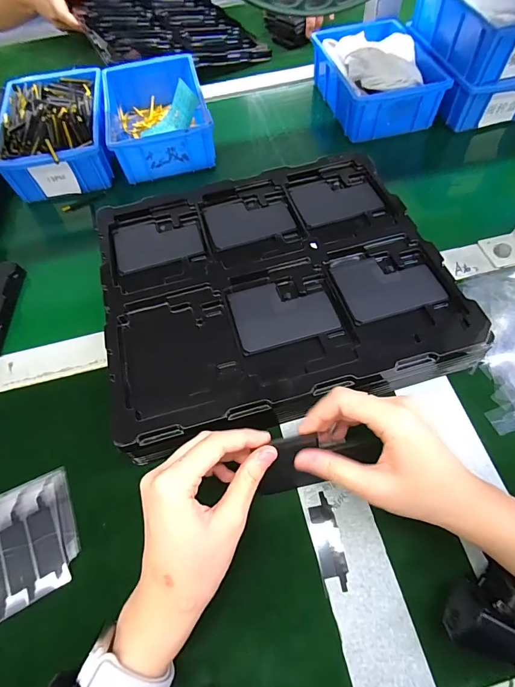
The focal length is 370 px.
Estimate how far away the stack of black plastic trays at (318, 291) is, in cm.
37.6
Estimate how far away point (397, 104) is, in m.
0.519
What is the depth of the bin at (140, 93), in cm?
53.2
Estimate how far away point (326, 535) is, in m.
0.281
